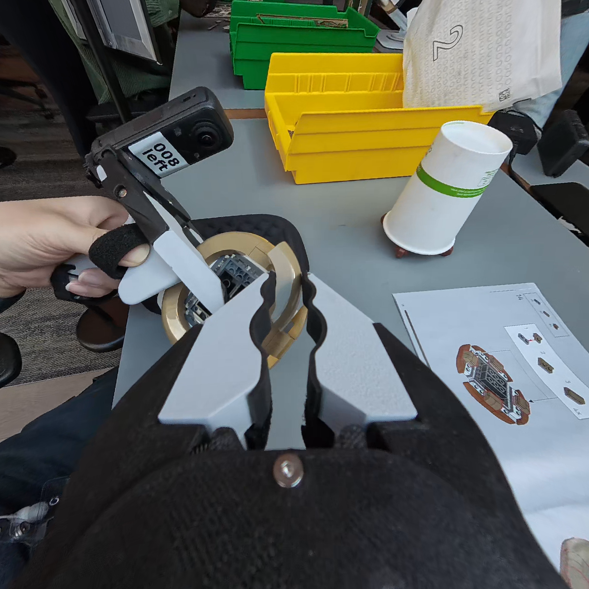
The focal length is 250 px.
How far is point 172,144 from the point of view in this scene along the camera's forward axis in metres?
0.205

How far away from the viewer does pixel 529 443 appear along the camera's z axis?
194 millimetres

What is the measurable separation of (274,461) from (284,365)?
0.183 meters

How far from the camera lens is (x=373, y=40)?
50.6cm

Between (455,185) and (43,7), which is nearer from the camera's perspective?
(455,185)

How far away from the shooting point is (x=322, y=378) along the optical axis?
0.241 feet

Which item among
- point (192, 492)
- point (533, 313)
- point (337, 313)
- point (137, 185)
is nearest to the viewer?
point (192, 492)

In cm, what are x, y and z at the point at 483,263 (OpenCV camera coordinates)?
(23.7, -3.8, 31.6)

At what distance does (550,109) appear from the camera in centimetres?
55.5

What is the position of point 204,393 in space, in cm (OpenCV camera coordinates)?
(-2.5, 2.8, 6.9)

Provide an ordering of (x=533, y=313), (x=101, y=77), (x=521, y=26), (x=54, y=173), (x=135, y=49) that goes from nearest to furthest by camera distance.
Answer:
(x=533, y=313) → (x=521, y=26) → (x=135, y=49) → (x=101, y=77) → (x=54, y=173)

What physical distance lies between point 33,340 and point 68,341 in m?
0.129

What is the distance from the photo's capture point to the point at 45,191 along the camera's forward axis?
1411mm

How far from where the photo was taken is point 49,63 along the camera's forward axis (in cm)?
72.8

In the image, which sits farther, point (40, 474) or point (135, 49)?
point (135, 49)

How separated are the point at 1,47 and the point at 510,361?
4479mm

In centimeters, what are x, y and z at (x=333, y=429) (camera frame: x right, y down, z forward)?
(1.2, 4.0, 7.4)

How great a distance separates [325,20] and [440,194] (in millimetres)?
484

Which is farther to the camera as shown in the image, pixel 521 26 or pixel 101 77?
pixel 101 77

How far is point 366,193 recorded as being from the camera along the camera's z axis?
38.3cm

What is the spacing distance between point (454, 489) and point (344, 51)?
27.81 inches

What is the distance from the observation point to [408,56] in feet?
1.365

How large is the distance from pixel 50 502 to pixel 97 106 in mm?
1027
